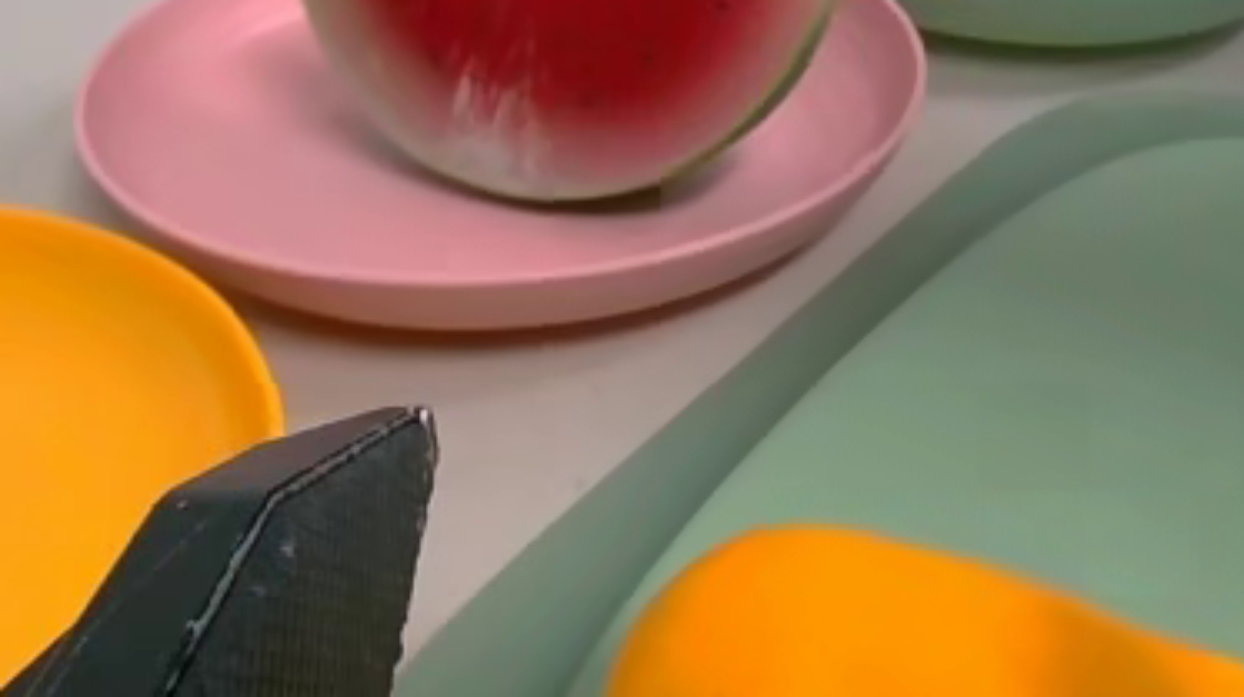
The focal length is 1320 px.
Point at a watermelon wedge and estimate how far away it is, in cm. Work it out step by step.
Pixel: (541, 55)
Edge pixels: (304, 0), (772, 107)
Size in pixels = √((772 - 304)² + (107 - 0)²) = 480 px
True size ≈ 10.6 cm
Depth = focal length × true size / size in pixels = 1320 × 10.6 / 480 = 29.1 cm
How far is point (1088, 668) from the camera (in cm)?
12.6
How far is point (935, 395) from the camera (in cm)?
24.1
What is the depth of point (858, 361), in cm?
24.9
